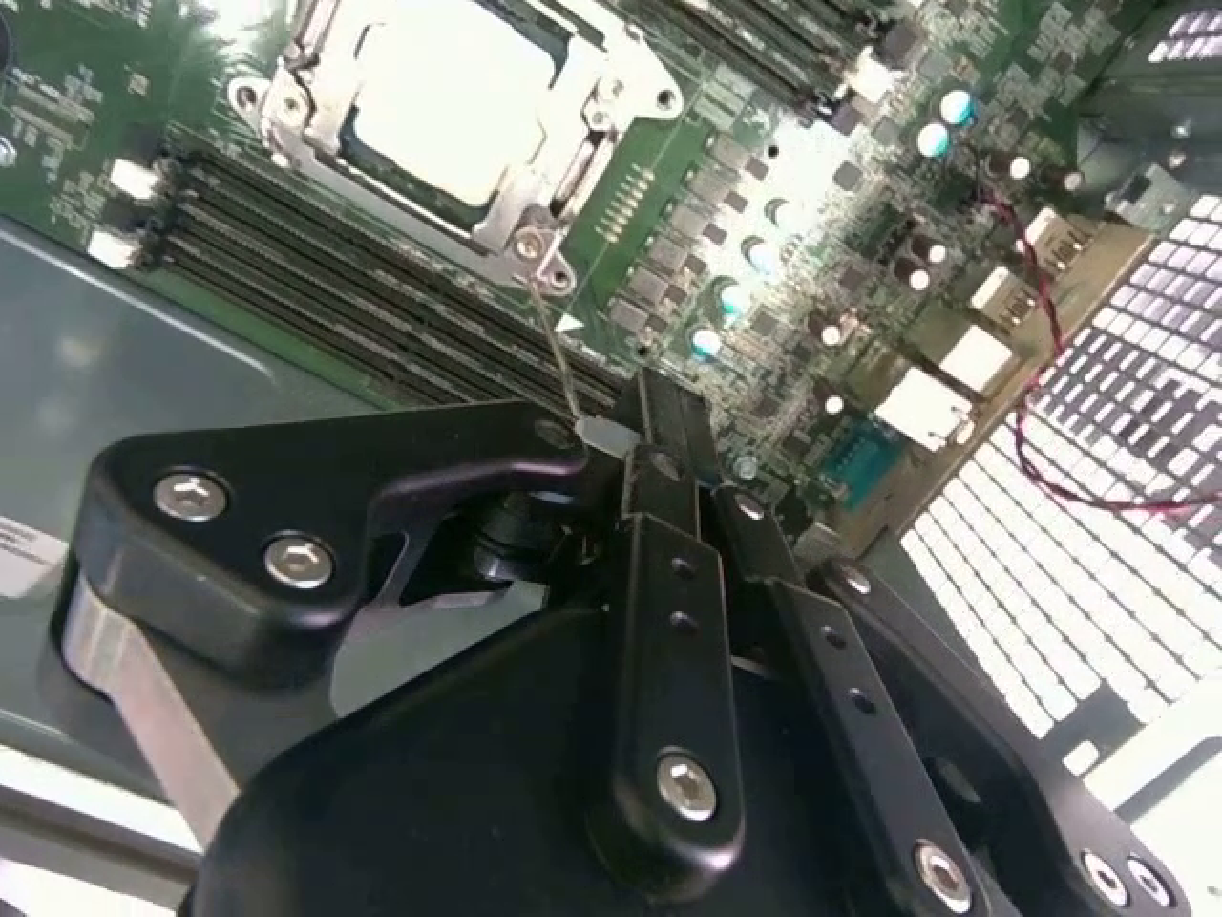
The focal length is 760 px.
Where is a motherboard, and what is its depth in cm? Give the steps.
Pixel: (417, 195)
Edge pixels: (128, 276), (1117, 276)
Span in pixels = 1117 - 128 = 989 px
Actual span ≈ 27.0 cm
Depth = focal length · actual span / span in pixels = 760 · 27.0 / 989 = 20.7 cm
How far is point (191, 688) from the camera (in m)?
0.066
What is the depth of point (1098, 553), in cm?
15.8
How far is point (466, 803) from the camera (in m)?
0.060
